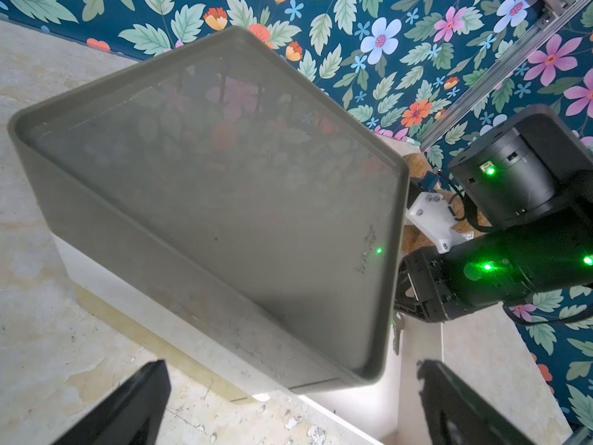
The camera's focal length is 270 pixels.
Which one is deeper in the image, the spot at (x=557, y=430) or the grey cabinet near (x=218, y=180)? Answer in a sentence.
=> I'd go with the spot at (x=557, y=430).
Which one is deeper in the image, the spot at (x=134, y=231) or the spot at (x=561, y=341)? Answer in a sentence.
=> I'd go with the spot at (x=561, y=341).
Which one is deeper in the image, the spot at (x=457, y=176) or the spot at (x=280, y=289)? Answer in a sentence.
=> I'd go with the spot at (x=457, y=176).
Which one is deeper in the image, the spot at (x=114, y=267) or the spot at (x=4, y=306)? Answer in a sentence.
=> I'd go with the spot at (x=4, y=306).
